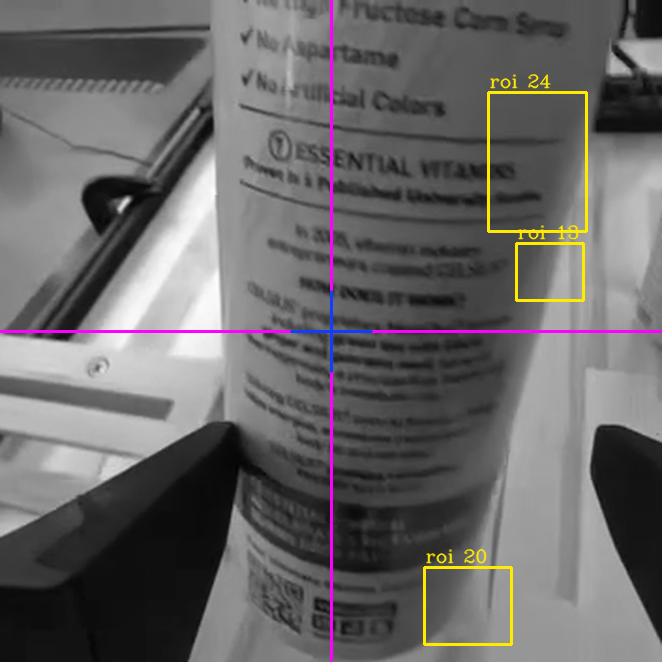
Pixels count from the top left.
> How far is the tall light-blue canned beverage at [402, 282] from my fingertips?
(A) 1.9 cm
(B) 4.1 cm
(B) 4.1 cm
